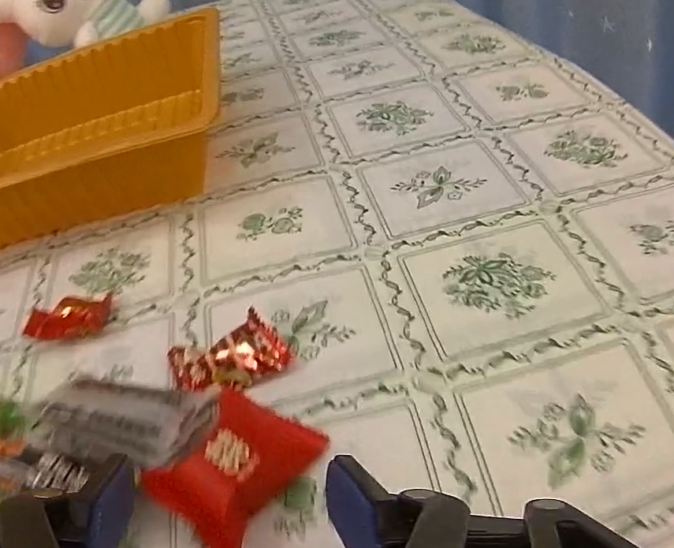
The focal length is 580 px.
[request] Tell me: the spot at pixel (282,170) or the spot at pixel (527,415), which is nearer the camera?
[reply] The spot at pixel (527,415) sits closer.
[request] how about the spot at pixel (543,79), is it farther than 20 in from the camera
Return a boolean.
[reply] False
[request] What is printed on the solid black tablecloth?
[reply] The tablecloth isn't black; it is whitish with green floral designs in squares.
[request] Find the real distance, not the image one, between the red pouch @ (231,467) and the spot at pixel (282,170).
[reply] Best guess: 8.9 in.
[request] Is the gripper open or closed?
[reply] The gripper is open.
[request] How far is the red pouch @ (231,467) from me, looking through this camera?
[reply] About 7.6 in from the camera.
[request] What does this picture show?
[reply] A gripper is over a table covered with a green floral-patterned cloth, with several shiny wrapped items, a yellow-orange plastic tray and part of a plush toy in view.
